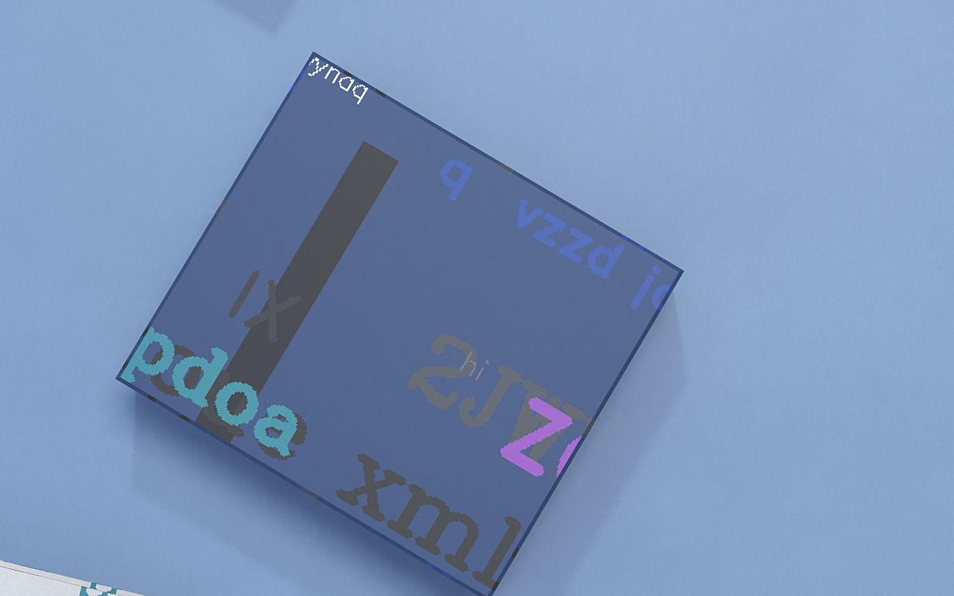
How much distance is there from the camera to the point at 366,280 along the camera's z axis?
428 mm

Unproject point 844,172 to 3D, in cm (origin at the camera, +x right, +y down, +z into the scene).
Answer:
(7.5, -2.6, 45.8)

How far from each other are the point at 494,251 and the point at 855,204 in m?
0.080

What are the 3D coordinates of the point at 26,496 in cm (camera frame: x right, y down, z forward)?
(-9.1, 4.0, 45.4)

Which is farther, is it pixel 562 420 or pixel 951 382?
pixel 951 382

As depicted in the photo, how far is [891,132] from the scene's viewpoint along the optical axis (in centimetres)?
45.8

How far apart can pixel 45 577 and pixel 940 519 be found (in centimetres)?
17.9

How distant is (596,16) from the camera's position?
0.460m

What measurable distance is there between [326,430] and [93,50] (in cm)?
9.6

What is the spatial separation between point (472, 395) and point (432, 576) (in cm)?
4.6

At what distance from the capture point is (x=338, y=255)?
0.428 m

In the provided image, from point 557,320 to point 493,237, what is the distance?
0.020 meters

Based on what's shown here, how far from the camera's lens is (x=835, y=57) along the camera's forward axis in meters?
0.459

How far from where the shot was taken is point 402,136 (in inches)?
16.92

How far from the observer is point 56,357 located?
45.5 centimetres

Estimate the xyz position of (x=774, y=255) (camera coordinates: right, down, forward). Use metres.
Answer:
(0.060, -0.009, 0.457)

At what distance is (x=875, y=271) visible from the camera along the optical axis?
0.456 m

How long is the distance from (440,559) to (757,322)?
84 mm

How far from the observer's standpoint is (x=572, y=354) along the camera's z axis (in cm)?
42.7
